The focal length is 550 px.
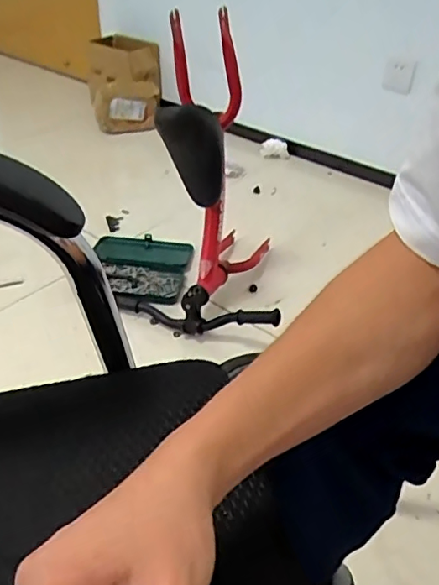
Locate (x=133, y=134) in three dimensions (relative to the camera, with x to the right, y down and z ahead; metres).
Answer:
(-0.302, -0.553, 1.913)

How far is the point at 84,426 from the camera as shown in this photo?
1.359 ft

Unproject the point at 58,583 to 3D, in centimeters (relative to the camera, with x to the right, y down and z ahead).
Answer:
(-6.4, 11.6, 22.1)

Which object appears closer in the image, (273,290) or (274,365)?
(274,365)

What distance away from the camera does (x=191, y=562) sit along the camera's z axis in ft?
0.785

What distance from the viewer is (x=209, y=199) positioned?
1.098 m

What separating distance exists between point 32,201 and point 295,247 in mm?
1133

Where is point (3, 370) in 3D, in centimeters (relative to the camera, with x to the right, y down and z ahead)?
(-45.6, 16.5, 116.3)

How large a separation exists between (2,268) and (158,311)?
14.98 inches

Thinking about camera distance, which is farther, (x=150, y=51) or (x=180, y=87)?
(x=150, y=51)

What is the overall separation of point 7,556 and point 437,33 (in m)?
1.609

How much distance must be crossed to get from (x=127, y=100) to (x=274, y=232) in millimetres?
820

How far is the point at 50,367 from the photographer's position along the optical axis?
3.890ft

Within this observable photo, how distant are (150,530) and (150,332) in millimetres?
926

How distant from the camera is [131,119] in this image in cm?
193.6

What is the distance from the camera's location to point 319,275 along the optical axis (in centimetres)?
136.9

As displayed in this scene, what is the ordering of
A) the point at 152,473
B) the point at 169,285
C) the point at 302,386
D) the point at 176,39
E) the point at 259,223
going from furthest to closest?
the point at 259,223
the point at 169,285
the point at 176,39
the point at 302,386
the point at 152,473

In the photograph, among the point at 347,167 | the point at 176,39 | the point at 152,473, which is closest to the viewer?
the point at 152,473

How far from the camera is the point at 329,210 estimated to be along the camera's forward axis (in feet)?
5.173

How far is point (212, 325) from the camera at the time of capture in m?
1.114

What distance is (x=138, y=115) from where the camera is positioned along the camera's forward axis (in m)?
1.940

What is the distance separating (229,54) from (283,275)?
1.717 feet

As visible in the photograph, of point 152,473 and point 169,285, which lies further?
point 169,285
